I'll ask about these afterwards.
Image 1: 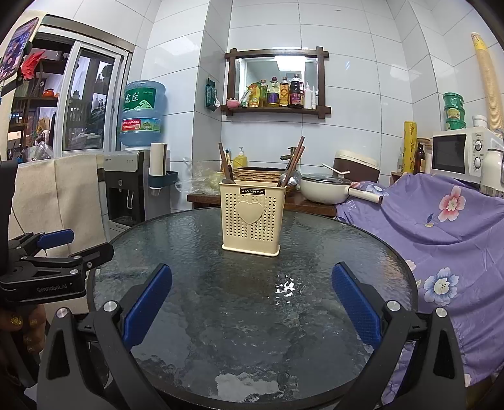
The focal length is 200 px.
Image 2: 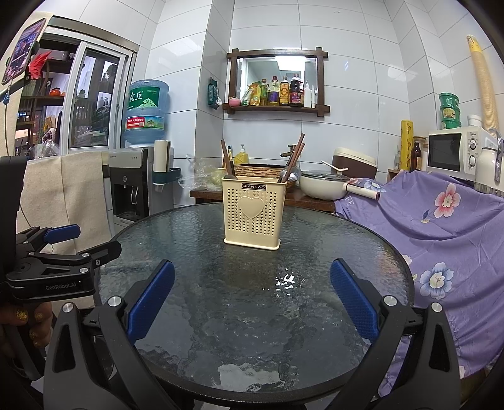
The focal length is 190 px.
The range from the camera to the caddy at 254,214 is 429 millimetres.
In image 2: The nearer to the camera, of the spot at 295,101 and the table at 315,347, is the table at 315,347.
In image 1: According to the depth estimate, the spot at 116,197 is 992 millimetres from the camera.
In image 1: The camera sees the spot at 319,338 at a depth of 207 millimetres.
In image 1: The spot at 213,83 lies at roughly 1139 millimetres from the camera.
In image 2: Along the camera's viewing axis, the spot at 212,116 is 1229 millimetres out.
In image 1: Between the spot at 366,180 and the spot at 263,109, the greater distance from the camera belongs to the spot at 263,109.
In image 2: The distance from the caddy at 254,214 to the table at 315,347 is 300 millimetres.
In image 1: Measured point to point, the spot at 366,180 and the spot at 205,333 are 1139 millimetres apart.
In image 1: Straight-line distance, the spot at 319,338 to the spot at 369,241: 415 millimetres.
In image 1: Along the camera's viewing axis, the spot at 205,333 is 216 millimetres out.
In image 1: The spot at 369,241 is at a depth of 520 millimetres.
